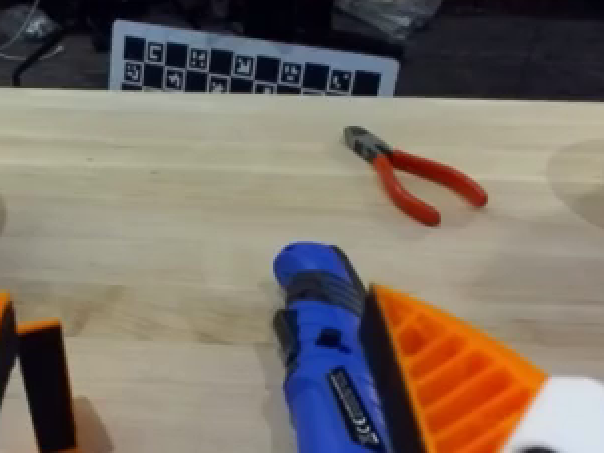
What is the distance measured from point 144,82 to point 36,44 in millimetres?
1696

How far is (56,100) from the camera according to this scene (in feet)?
2.022

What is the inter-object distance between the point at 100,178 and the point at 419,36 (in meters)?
2.907

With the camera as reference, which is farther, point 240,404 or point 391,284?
point 391,284

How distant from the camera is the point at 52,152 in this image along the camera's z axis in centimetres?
54.7

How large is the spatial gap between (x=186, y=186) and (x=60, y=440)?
247 mm

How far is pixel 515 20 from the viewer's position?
3.470 meters

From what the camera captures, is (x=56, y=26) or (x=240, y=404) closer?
(x=240, y=404)

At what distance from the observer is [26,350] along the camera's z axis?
27.3 centimetres

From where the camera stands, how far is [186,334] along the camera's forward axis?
1.310 feet

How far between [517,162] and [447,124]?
0.228 ft

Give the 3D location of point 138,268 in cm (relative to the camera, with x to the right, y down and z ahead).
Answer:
(-10.1, 2.6, 44.3)

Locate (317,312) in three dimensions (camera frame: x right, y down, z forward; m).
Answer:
(0.007, 0.043, 0.372)

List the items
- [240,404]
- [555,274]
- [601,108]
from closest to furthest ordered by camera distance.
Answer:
[240,404] → [555,274] → [601,108]

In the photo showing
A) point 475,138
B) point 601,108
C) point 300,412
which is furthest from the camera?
point 601,108

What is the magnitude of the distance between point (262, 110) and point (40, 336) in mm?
389

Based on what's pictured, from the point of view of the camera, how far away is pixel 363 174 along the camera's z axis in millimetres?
556

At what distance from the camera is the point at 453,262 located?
47.7cm

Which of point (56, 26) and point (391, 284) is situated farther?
point (56, 26)

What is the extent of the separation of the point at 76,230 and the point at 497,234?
277 millimetres

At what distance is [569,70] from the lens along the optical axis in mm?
3058

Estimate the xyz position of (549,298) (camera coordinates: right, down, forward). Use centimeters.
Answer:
(14.3, 4.3, 45.8)

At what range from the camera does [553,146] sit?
61.2cm
